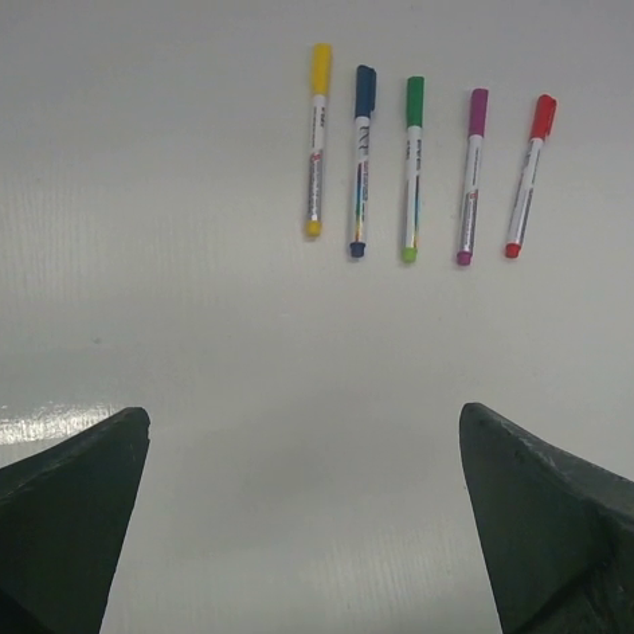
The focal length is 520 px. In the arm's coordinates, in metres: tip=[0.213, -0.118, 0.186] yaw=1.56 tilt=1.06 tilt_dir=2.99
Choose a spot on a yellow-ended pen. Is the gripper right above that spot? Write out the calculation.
Yellow-ended pen: pixel (320, 74)
Spot straight below the gripper: (241, 427)
Error right in the picture: about 0.041 m
Error up in the picture: about 0.236 m
Picture right, in the arm's axes = (cos(yaw), sin(yaw)) = (cos(1.56), sin(1.56)) = (0.011, 1.000)
Picture up, in the arm's axes = (-sin(yaw), cos(yaw)) = (-1.000, 0.011)
Move = error right * picture right + error up * picture up = 0.041 * (0.011, 1.000) + 0.236 * (-1.000, 0.011) = (-0.236, 0.044) m
Goal = tip + move = (0.213, -0.118) + (-0.236, 0.044) = (-0.023, -0.074) m
Length of the move = sqrt((-0.236)^2 + 0.044^2) = 0.240 m
Lined up (within 0.02 m)? 0.240 >= 0.02, so no
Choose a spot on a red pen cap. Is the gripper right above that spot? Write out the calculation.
Red pen cap: pixel (544, 114)
Spot straight below the gripper: (241, 427)
Error right in the picture: about 0.222 m
Error up in the picture: about 0.240 m
Picture right, in the arm's axes = (cos(yaw), sin(yaw)) = (cos(1.56), sin(1.56)) = (0.011, 1.000)
Picture up, in the arm's axes = (-sin(yaw), cos(yaw)) = (-1.000, 0.011)
Move = error right * picture right + error up * picture up = 0.222 * (0.011, 1.000) + 0.240 * (-1.000, 0.011) = (-0.238, 0.225) m
Goal = tip + move = (0.213, -0.118) + (-0.238, 0.225) = (-0.025, 0.107) m
Length of the move = sqrt((-0.238)^2 + 0.225^2) = 0.328 m
Lined up (within 0.02 m)? 0.328 >= 0.02, so no
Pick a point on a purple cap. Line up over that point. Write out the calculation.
Purple cap: pixel (481, 94)
Spot straight below the gripper: (241, 427)
Error right in the picture: about 0.165 m
Error up in the picture: about 0.245 m
Picture right, in the arm's axes = (cos(yaw), sin(yaw)) = (cos(1.56), sin(1.56)) = (0.011, 1.000)
Picture up, in the arm's axes = (-sin(yaw), cos(yaw)) = (-1.000, 0.011)
Move = error right * picture right + error up * picture up = 0.165 * (0.011, 1.000) + 0.245 * (-1.000, 0.011) = (-0.243, 0.168) m
Goal = tip + move = (0.213, -0.118) + (-0.243, 0.168) = (-0.030, 0.050) m
Length of the move = sqrt((-0.243)^2 + 0.168^2) = 0.295 m
Lined up already (within 0.02 m)? 0.295 >= 0.02, so no
